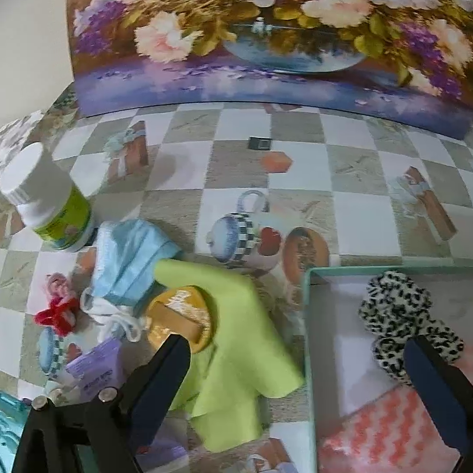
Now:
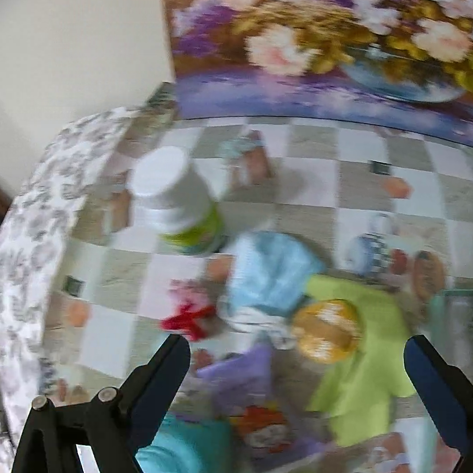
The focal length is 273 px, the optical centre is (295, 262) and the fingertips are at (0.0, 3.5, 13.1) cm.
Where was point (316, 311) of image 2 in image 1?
[166, 300]
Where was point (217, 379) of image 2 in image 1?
[81, 374]
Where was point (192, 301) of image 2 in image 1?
[59, 295]
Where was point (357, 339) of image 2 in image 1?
[207, 330]
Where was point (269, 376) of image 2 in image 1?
[117, 369]
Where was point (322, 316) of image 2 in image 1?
[170, 305]
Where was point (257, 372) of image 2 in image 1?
[108, 365]
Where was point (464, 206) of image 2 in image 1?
[359, 176]
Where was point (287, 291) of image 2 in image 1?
[135, 278]
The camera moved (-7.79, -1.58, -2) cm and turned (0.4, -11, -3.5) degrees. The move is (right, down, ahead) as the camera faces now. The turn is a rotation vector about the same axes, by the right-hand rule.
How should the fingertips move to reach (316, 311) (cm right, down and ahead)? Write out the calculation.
Same point in image 1: (166, 300)
Lens distortion: too large to triangulate
Depth ≈ 22.0 cm
Right of the camera ≈ 1.7 cm
Down from the camera ≈ 4.1 cm
From the fingertips = (right, down, depth) − fingertips = (1.7, 4.1, 22.0) − (0.0, 3.5, 13.1) = (1.7, 0.6, 8.9) cm
Between the fingers? no
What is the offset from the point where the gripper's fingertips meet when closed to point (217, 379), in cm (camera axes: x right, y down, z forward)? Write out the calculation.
Same point in image 1: (81, 374)
Lens distortion: too large to triangulate
Depth ≈ 19.8 cm
Right of the camera ≈ -6.3 cm
Down from the camera ≈ 9.4 cm
From the fingertips = (right, down, depth) − fingertips = (-6.3, 9.4, 19.8) − (0.0, 3.5, 13.1) = (-6.3, 5.9, 6.7) cm
Between the fingers? no
